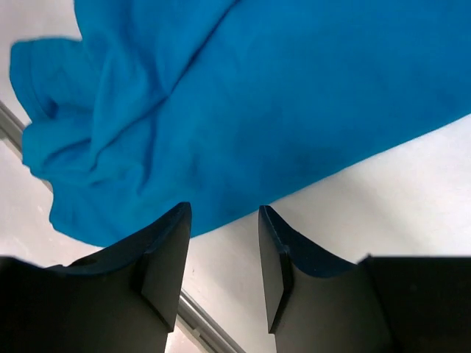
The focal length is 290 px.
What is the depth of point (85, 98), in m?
0.232
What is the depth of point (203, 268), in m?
0.239
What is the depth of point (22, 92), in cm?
26.0
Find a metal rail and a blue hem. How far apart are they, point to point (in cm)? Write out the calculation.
Metal rail: at (199, 323), depth ≈ 26.1 cm
Blue hem: at (25, 77), depth ≈ 25.3 cm
Gap in the image plane ≈ 27.0 cm
Depth gap = 26.1 - 25.3 = 0.8 cm
Distance = sqrt(gap in the image plane^2 + depth gap^2) = sqrt(27.0^2 + 0.8^2) = 27.0 cm
